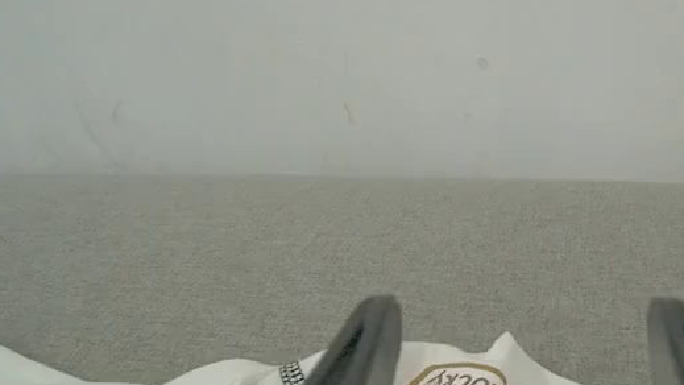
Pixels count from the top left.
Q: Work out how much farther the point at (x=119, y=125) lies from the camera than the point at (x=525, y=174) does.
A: Roughly 12.6 centimeters
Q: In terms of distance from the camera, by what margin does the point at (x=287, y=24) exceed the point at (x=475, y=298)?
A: Roughly 26.0 centimeters
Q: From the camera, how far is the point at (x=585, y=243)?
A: Roughly 35.2 centimeters
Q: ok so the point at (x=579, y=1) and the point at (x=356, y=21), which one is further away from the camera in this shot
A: The point at (x=356, y=21)
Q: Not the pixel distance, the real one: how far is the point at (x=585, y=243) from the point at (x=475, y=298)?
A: Roughly 8.1 centimeters
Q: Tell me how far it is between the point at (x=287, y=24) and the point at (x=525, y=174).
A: Roughly 23.8 centimeters
